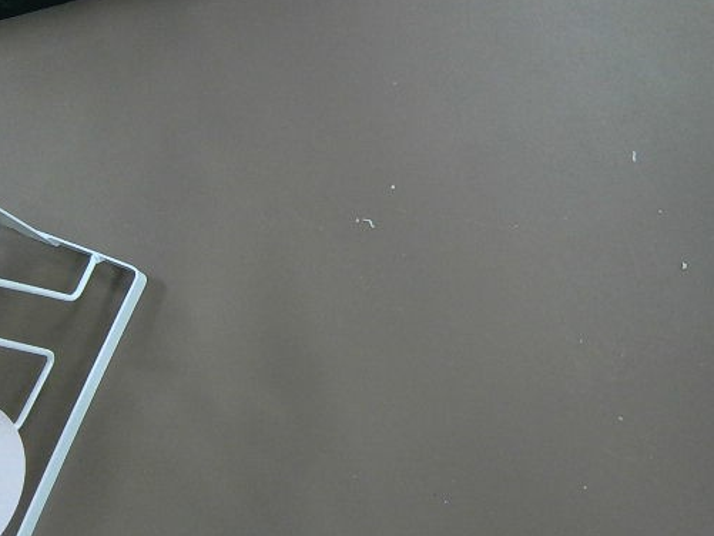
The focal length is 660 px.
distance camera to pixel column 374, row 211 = 38 centimeters
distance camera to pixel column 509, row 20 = 41 centimeters
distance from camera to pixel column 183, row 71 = 41 centimeters
